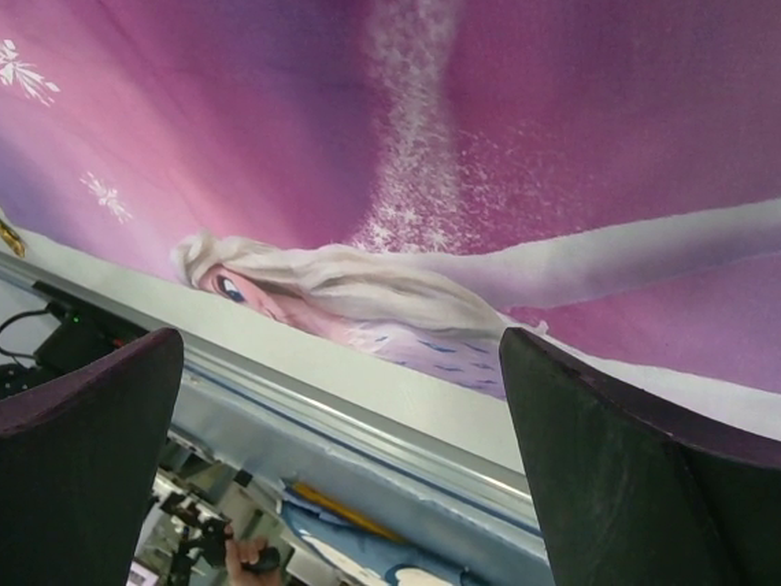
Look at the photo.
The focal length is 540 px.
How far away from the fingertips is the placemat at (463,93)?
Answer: Distance from the fingertips to the placemat at (463,93): 2.8in.
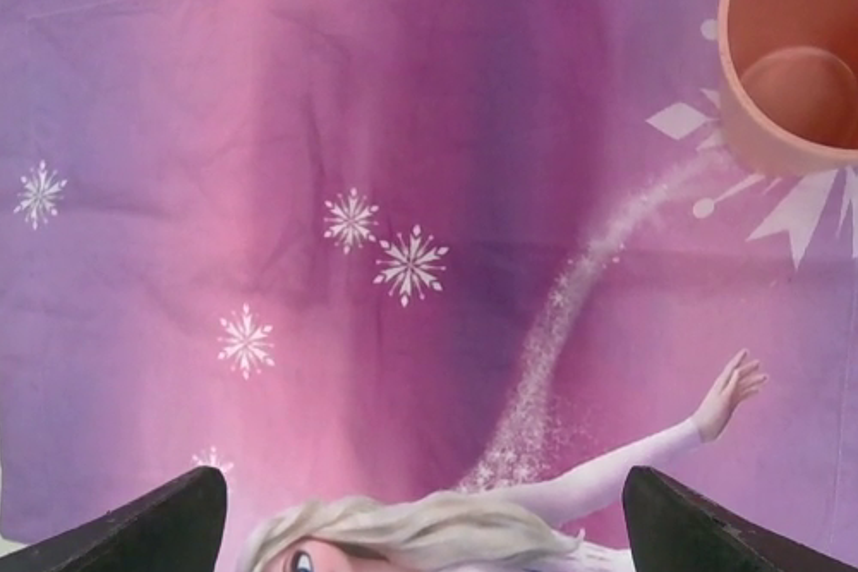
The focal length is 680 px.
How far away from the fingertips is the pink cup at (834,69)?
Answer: Distance from the fingertips to the pink cup at (834,69): 11.3in.
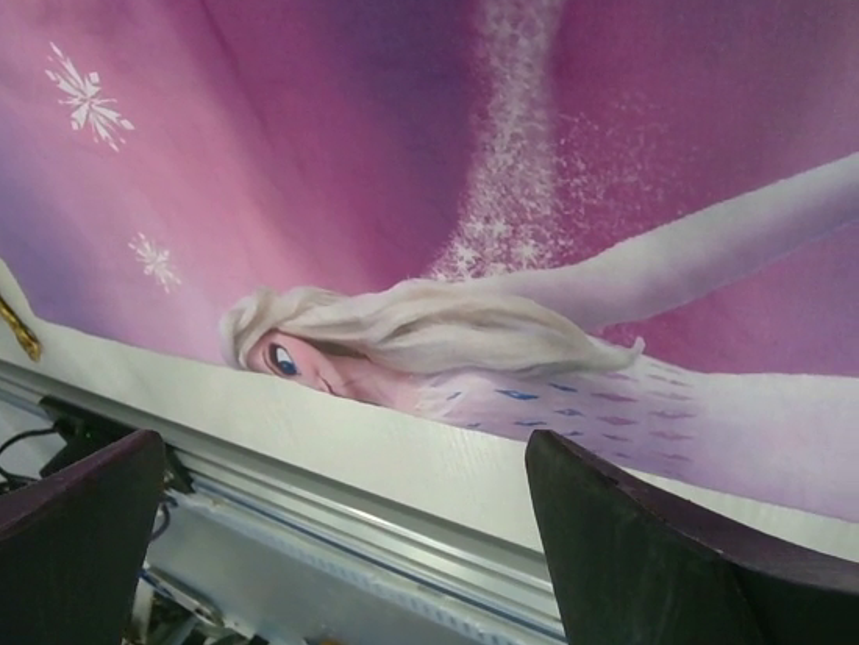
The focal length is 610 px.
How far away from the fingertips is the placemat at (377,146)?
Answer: Distance from the fingertips to the placemat at (377,146): 3.7in.
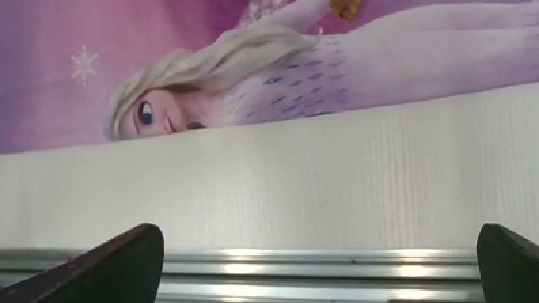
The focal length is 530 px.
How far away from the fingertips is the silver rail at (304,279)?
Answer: Distance from the fingertips to the silver rail at (304,279): 11.5in.
